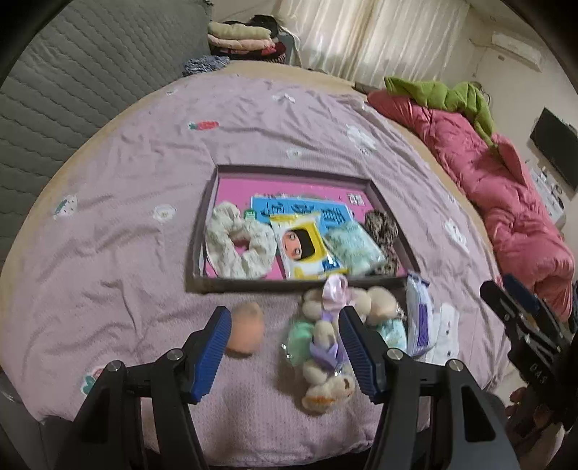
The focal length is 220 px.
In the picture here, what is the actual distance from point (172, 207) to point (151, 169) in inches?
4.79

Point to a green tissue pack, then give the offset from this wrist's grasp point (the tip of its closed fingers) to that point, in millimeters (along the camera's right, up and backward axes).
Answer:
[352,246], offset (85, 43, -145)

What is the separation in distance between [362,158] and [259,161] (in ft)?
0.829

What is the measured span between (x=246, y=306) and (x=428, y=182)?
23.47 inches

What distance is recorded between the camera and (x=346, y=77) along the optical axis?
197.8 cm

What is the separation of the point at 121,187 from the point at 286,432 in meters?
0.433

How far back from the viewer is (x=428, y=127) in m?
0.731

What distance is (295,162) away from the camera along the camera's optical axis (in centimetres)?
42.6

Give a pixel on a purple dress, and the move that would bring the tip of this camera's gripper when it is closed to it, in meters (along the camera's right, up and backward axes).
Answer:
(326,357), offset (0.033, -0.052, -0.038)

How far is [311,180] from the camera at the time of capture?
397 mm

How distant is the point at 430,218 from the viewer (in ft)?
1.371

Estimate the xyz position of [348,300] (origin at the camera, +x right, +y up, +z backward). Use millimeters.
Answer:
(64, -50, -221)

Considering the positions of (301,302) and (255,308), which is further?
(301,302)

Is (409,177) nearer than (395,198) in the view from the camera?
No

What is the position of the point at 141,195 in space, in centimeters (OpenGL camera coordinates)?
(-23.8, 9.4, -29.8)

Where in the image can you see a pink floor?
[231, 186]

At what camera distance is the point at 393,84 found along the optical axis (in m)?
0.718

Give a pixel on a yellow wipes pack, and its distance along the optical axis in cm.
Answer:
(305, 250), 28.0 cm

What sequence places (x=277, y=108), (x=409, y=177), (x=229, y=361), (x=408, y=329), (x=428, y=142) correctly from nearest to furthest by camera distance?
(x=229, y=361) < (x=408, y=329) < (x=409, y=177) < (x=277, y=108) < (x=428, y=142)

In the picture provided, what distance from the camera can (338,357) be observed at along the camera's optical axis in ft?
0.579

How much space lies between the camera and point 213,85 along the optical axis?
62.5cm

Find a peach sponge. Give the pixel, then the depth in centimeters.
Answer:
(244, 331), 20.4 centimeters

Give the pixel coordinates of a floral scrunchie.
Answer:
(237, 250)
